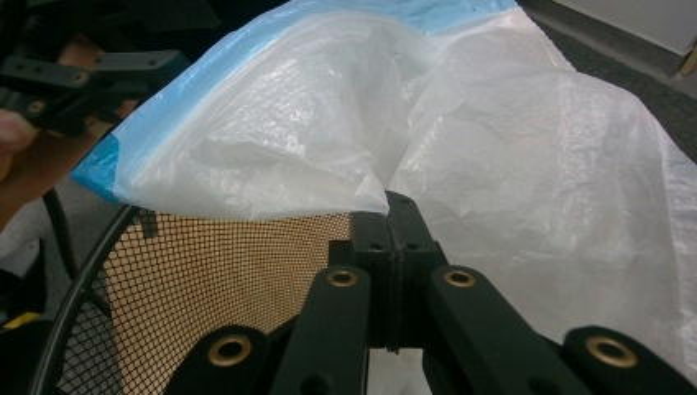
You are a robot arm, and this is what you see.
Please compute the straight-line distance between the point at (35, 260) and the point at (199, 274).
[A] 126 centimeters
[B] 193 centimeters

A

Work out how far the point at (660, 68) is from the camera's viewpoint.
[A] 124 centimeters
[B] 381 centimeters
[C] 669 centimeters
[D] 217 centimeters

A

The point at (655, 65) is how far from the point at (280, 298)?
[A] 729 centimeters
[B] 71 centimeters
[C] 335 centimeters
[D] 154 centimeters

D

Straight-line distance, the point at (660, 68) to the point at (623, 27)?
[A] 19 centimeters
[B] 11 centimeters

A

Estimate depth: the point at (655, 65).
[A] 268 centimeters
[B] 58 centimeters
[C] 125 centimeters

C

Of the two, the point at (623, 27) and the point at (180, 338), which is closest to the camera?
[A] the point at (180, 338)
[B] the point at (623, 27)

A

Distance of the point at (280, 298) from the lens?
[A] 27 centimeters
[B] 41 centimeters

B

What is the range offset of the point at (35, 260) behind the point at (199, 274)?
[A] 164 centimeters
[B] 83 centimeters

B

